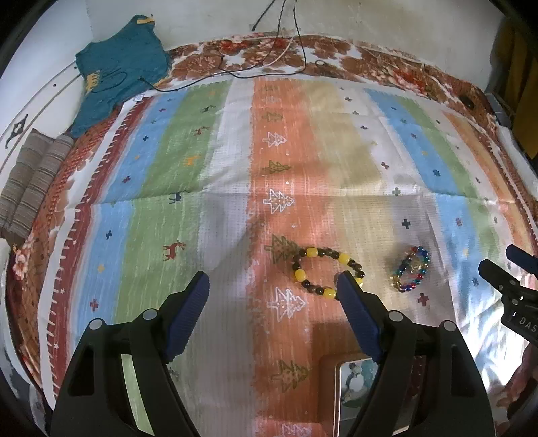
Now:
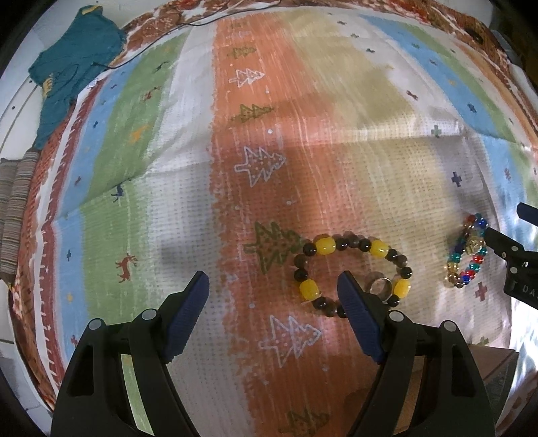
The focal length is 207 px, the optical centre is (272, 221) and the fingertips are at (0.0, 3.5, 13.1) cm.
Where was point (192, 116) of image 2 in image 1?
[235, 160]
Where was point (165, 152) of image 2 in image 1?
[217, 180]
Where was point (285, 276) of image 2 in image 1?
[286, 266]
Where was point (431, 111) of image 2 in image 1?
[396, 177]
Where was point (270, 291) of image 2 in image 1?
[277, 273]
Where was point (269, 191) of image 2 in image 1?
[282, 218]
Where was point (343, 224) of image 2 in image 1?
[323, 242]
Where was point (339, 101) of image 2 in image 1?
[332, 168]
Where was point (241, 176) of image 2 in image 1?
[266, 206]
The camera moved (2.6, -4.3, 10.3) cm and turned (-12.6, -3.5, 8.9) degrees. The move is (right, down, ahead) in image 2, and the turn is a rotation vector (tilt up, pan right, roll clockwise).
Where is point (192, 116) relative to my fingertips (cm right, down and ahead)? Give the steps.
Match in image 1: (235, 160)
Lens distortion: too large to triangulate
Estimated depth ≈ 19.1 cm
Right of the camera ≈ -8.6 cm
Down from the camera ≈ -11.3 cm
From the fingertips = (right, down, depth) − fingertips = (-8.6, -11.3, 19.1) − (0.0, 3.5, 13.1) = (-8.6, -14.8, 6.0) cm
Between the fingers? no
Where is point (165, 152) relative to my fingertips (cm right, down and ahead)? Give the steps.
Match in image 1: (217, 180)
Lens distortion: too large to triangulate
Estimated depth ≈ 17.9 cm
Right of the camera ≈ -10.8 cm
Down from the camera ≈ -7.0 cm
From the fingertips = (right, down, depth) − fingertips = (-10.8, -7.0, 17.9) − (0.0, 3.5, 13.1) = (-10.8, -10.5, 4.8) cm
Between the fingers? no
